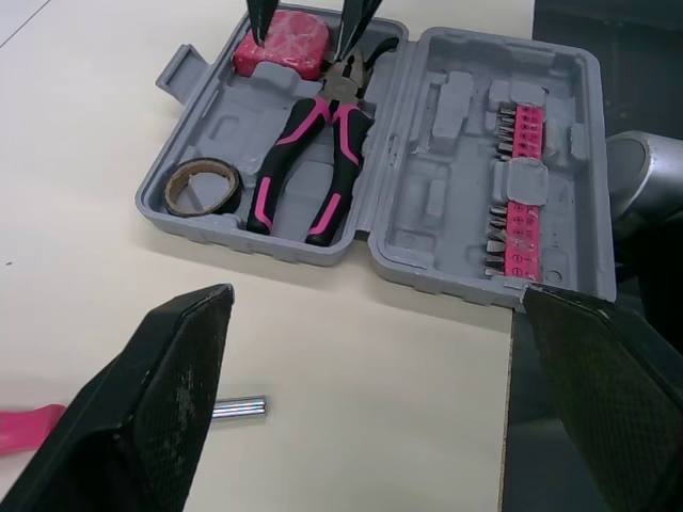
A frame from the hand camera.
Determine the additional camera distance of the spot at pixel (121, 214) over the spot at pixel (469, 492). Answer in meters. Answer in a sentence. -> Along the optical axis, the spot at pixel (121, 214) is offset behind the spot at pixel (469, 492) by 0.061 m.
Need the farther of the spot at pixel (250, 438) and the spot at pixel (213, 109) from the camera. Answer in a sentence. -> Of the spot at pixel (250, 438) and the spot at pixel (213, 109), the camera is farther from the spot at pixel (213, 109).
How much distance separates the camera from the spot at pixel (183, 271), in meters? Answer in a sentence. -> The camera's distance to the spot at pixel (183, 271) comes out to 0.221 m.
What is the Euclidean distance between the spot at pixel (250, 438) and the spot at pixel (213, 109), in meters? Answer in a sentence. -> The Euclidean distance from the spot at pixel (250, 438) to the spot at pixel (213, 109) measures 0.198 m.
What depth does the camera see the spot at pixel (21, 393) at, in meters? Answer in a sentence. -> Along the camera's viewing axis, the spot at pixel (21, 393) is 0.190 m out.
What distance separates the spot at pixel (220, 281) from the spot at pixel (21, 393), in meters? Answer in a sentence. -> The distance of the spot at pixel (220, 281) from the spot at pixel (21, 393) is about 0.102 m.
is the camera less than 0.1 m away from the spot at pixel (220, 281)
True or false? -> false
